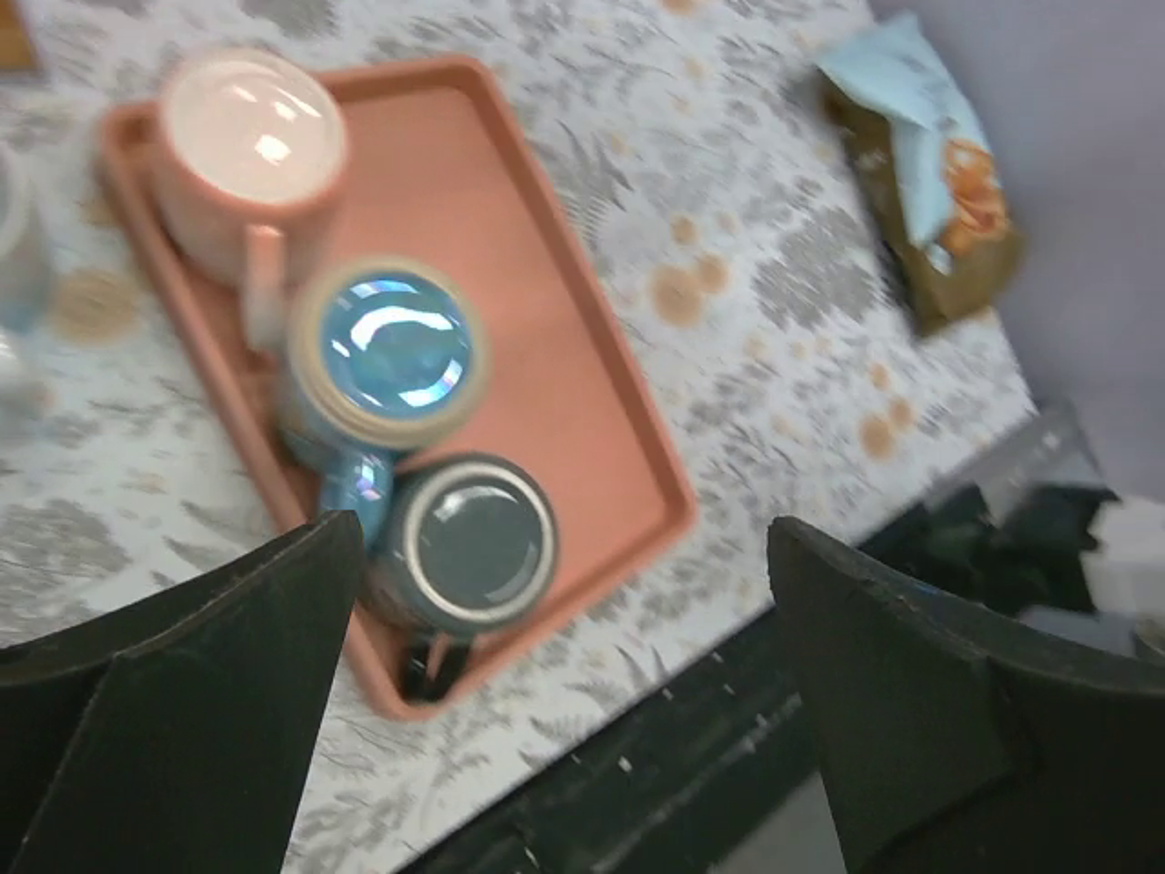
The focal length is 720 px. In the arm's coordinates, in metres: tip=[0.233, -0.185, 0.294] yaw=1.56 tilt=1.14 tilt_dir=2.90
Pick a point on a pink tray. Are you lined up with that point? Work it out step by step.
Pink tray: pixel (450, 192)
Going straight down, the gripper lands at: (375, 562)
Offset right in the image ≈ 0.049 m
Offset up in the image ≈ 0.232 m
Image right, in the arm's axes = (cos(yaw), sin(yaw)) = (cos(1.56), sin(1.56)) = (0.011, 1.000)
Image up, in the arm's axes = (-sin(yaw), cos(yaw)) = (-1.000, 0.011)
Move = offset right * image right + offset up * image up = 0.049 * (0.011, 1.000) + 0.232 * (-1.000, 0.011) = (-0.231, 0.052) m
New position = tip + move = (0.233, -0.185) + (-0.231, 0.052) = (0.002, -0.133) m
Distance to move = sqrt((-0.231)^2 + 0.052^2) = 0.237 m
Lined up (within 0.02 m)? 0.237 >= 0.02, so no
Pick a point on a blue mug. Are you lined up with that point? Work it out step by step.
Blue mug: pixel (386, 354)
Going straight down, the gripper lands at: (375, 562)
Offset right in the image ≈ -0.008 m
Offset up in the image ≈ 0.082 m
Image right, in the arm's axes = (cos(yaw), sin(yaw)) = (cos(1.56), sin(1.56)) = (0.011, 1.000)
Image up, in the arm's axes = (-sin(yaw), cos(yaw)) = (-1.000, 0.011)
Move = offset right * image right + offset up * image up = -0.008 * (0.011, 1.000) + 0.082 * (-1.000, 0.011) = (-0.082, -0.007) m
New position = tip + move = (0.233, -0.185) + (-0.082, -0.007) = (0.151, -0.192) m
Distance to move = sqrt((-0.082)^2 + (-0.007)^2) = 0.082 m
Lined up (within 0.02 m)? 0.082 >= 0.02, so no
